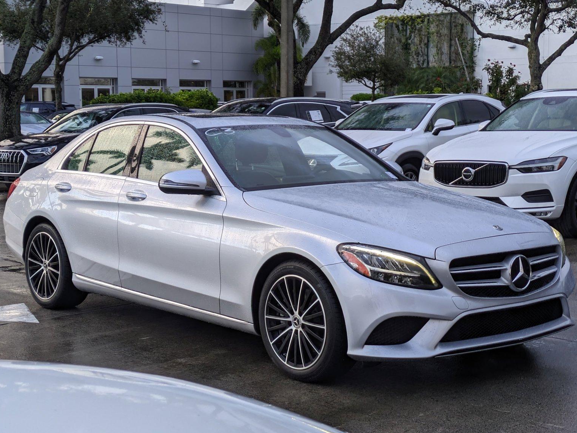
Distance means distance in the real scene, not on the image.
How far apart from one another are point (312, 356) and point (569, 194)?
224 inches

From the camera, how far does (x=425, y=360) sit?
4.25 meters

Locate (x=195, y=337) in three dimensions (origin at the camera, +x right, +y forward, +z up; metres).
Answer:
(-0.67, 5.70, -0.87)

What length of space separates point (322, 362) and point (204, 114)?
2.43 meters

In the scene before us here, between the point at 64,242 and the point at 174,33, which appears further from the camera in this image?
the point at 174,33

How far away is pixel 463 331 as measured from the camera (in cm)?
431

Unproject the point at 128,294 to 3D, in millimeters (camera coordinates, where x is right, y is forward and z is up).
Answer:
(-1164, 5757, -569)

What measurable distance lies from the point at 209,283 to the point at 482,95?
10.4m

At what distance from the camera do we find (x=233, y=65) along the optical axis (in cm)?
5400

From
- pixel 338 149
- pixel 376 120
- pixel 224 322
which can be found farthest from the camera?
pixel 376 120

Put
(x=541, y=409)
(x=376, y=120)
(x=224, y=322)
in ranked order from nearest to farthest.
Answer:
(x=541, y=409), (x=224, y=322), (x=376, y=120)

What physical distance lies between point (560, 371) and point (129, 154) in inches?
133

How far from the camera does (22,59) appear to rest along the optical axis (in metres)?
18.5

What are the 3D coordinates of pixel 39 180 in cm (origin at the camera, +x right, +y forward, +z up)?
(-210, 667, 30)

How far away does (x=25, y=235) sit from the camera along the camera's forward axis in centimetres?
671

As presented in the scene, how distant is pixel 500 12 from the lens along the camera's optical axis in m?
27.8

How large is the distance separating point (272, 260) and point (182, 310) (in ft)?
3.10

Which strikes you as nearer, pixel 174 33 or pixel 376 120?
pixel 376 120

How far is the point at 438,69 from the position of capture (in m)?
46.4

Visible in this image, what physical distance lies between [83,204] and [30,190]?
871 mm

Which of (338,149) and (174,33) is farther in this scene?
(174,33)

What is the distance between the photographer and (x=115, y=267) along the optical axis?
19.0 ft

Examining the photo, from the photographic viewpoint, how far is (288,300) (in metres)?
4.63
